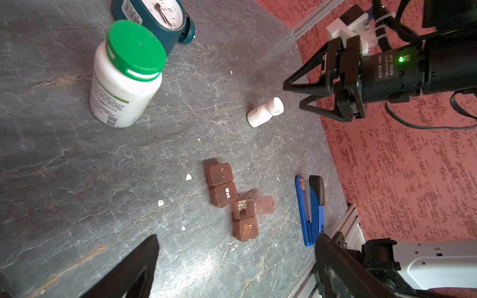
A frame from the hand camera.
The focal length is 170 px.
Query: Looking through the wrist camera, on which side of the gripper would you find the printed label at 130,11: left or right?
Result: left
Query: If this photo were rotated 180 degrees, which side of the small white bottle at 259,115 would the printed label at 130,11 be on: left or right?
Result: right
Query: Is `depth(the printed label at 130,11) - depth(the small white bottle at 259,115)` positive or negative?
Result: negative
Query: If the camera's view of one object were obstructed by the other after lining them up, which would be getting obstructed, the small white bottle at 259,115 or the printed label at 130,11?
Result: the small white bottle
